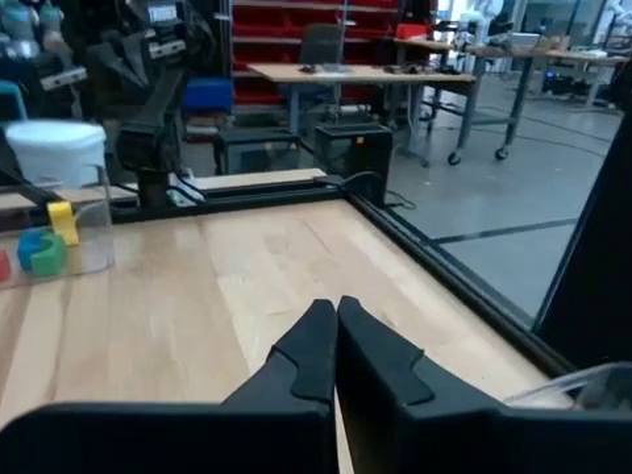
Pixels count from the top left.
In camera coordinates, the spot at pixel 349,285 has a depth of 0.6 m.
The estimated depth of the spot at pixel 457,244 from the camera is 2.5 m.
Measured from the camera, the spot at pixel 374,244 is 0.7 m away.
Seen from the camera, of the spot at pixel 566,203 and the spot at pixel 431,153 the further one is the spot at pixel 431,153.
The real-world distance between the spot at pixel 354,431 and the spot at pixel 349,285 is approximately 0.5 m.
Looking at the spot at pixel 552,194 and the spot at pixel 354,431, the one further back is the spot at pixel 552,194.
